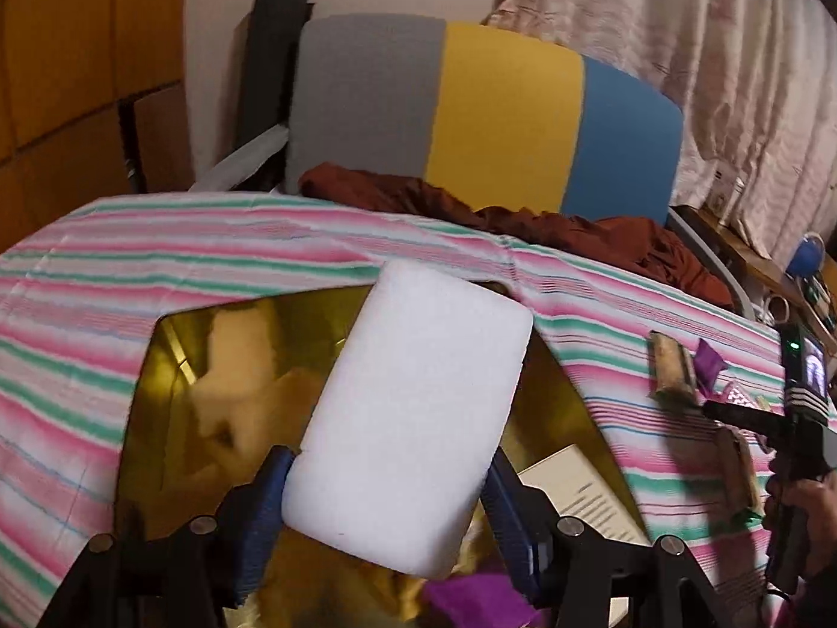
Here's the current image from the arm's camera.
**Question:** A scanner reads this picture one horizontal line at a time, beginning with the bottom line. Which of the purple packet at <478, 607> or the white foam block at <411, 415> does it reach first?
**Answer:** the purple packet

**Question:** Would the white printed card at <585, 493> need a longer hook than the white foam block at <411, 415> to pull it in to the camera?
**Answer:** yes

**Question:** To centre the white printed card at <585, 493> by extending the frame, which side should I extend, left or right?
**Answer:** right

